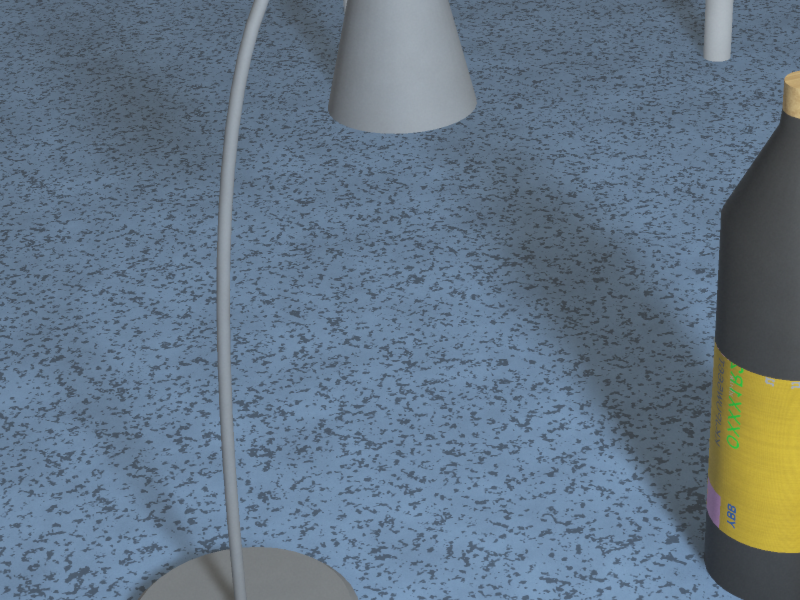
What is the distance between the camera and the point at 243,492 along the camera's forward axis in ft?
3.684

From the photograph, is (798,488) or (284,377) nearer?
(798,488)

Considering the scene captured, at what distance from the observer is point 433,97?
2.982 ft

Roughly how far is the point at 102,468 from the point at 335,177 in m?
0.481

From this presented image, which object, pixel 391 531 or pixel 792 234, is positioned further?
pixel 391 531

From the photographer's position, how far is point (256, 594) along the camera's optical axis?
1.000 metres

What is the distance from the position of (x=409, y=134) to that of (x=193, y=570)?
0.704 metres

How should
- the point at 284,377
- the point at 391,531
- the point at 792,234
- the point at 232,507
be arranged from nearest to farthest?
1. the point at 792,234
2. the point at 232,507
3. the point at 391,531
4. the point at 284,377

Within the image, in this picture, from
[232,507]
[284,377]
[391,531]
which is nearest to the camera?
[232,507]

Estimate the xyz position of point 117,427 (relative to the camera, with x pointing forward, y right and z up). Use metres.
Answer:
(1.200, -0.199, -0.090)

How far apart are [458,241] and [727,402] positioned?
1.657 ft

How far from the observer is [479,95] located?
1714 mm

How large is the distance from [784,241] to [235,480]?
0.323 m

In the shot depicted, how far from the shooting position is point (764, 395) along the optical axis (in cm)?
93.2

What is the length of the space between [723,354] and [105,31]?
1162 mm

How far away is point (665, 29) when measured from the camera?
185.7cm

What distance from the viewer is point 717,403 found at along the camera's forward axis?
968 mm

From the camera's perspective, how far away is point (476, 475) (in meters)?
1.128

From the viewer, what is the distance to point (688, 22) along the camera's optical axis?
6.145 ft

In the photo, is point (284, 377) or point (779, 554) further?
point (284, 377)

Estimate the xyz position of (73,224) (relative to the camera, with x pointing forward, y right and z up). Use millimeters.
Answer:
(1494, -286, 66)

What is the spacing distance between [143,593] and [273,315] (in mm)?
365

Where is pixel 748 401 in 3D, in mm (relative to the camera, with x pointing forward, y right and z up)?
(940, 192, -56)
